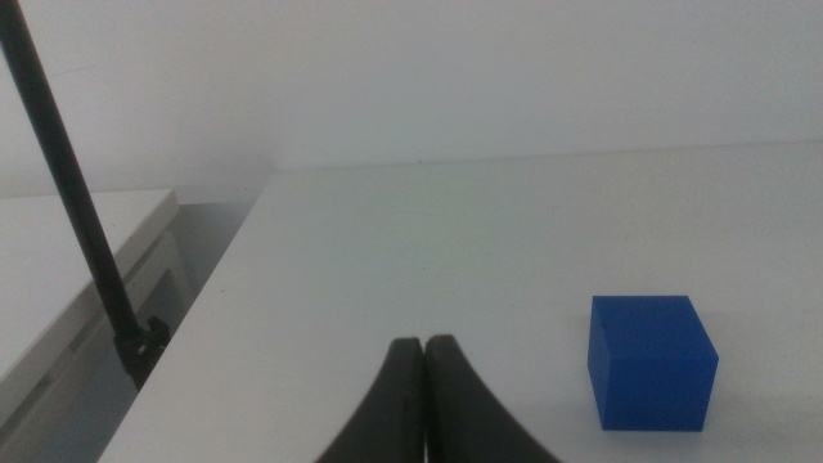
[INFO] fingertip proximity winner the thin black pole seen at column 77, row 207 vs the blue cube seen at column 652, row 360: the blue cube
